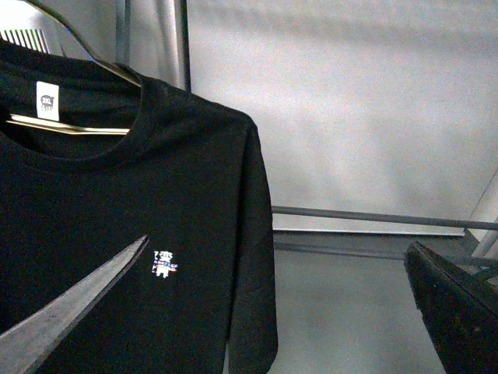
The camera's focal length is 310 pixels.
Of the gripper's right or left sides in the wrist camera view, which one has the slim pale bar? Left.
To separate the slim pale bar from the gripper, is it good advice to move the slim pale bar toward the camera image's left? Yes.
